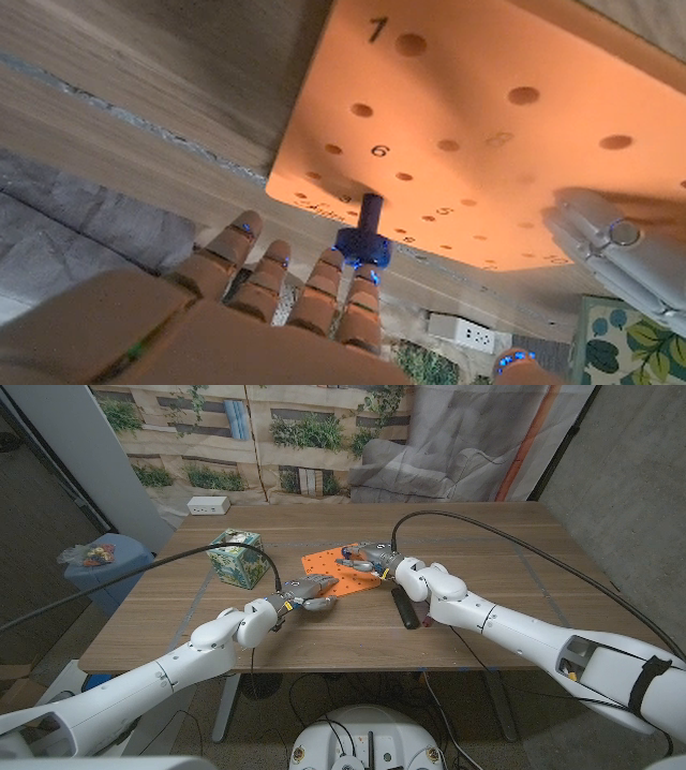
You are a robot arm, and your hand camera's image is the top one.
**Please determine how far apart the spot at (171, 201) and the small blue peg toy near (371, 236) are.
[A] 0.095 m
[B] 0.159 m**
[B]

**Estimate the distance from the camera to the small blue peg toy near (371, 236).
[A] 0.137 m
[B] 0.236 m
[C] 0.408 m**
[A]

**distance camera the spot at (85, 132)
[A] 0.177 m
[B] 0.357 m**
[A]

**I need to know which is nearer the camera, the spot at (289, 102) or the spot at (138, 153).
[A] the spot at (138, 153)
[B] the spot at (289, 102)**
[B]

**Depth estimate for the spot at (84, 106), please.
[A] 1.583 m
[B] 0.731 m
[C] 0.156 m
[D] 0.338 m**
[C]

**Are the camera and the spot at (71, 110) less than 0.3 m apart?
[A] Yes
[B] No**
[A]

